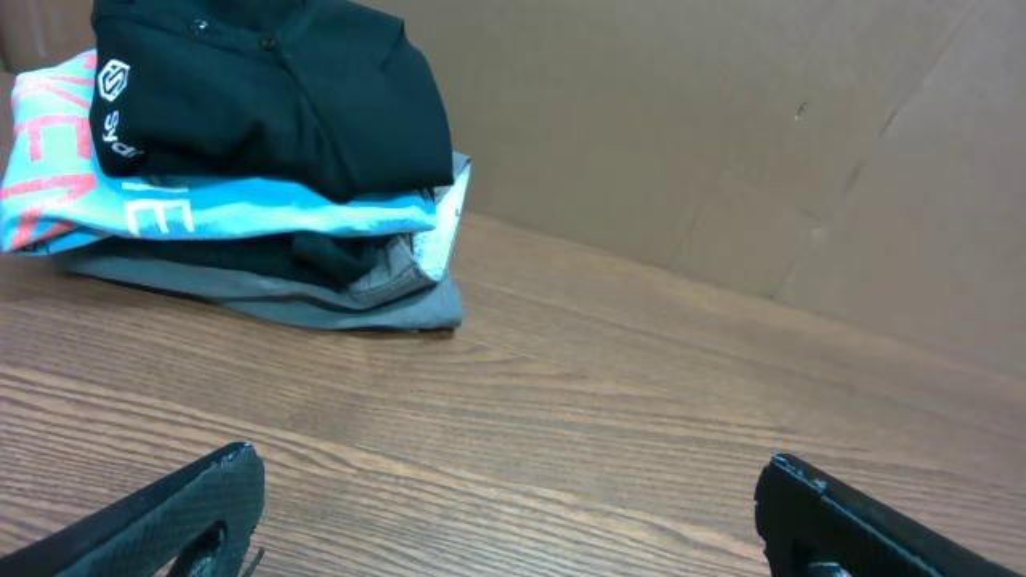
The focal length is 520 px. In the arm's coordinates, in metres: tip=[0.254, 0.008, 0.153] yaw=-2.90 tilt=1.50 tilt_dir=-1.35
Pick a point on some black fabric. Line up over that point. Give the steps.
Black fabric: at (279, 88)
Spot straight below the gripper: below the picture
Offset right in the picture ≈ -0.142 m
Offset up in the picture ≈ 0.260 m
Picture right, in the arm's axes = (cos(yaw), sin(yaw)) = (cos(-2.90), sin(-2.90)) = (-0.971, -0.239)
Picture up, in the arm's axes = (-sin(yaw), cos(yaw)) = (0.239, -0.971)
Move = offset right × picture right + offset up × picture up = -0.142 × (-0.971, -0.239) + 0.260 × (0.239, -0.971) = (0.200, -0.219) m
Target = tip + move = (0.254, 0.008) + (0.200, -0.219) = (0.454, -0.211) m
Distance to move = √(0.200² + (-0.219)²) = 0.297 m
Lined up before moving (within 0.02 m)? 0.297 ≥ 0.02, so no
